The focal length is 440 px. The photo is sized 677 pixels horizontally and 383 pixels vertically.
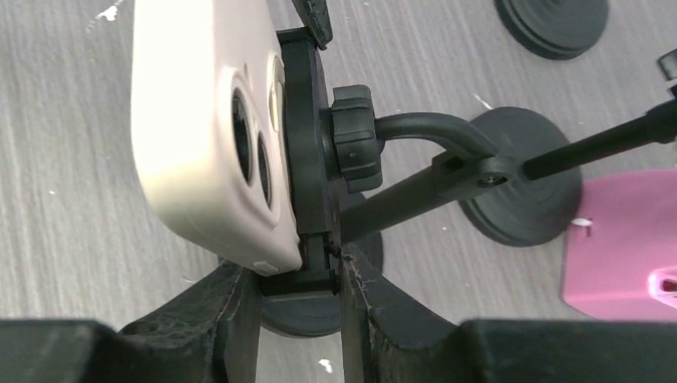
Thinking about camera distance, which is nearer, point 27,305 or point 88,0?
point 27,305

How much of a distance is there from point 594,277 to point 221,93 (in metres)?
0.344

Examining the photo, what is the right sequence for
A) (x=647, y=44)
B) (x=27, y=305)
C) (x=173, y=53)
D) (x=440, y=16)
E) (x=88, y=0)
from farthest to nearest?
(x=647, y=44) > (x=440, y=16) > (x=88, y=0) > (x=27, y=305) > (x=173, y=53)

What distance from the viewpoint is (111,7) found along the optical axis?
0.958 ft

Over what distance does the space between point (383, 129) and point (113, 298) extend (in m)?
0.208

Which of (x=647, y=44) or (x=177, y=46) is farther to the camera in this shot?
(x=647, y=44)

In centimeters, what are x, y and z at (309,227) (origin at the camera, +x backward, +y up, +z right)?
(-12.3, -1.0, -0.8)

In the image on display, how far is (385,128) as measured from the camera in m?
0.136

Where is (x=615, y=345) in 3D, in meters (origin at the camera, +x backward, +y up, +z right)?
(-0.034, -0.012, 0.021)

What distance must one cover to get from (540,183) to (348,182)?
25.1 cm

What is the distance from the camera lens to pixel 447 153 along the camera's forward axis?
163 millimetres

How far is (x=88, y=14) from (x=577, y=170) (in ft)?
1.261

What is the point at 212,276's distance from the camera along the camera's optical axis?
10.7cm

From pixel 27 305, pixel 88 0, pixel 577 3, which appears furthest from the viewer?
pixel 577 3

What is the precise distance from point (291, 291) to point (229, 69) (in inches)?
2.96

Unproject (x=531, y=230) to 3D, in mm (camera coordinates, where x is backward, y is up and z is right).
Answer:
(-337, -29, 145)

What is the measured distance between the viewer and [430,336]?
7.3 centimetres

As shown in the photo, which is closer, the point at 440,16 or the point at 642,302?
the point at 642,302

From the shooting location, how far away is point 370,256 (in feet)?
1.004

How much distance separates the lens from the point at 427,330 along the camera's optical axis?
0.251 ft

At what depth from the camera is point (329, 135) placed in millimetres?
137

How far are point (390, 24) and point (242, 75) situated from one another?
30.7 centimetres

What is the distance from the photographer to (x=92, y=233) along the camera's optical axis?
0.257 metres
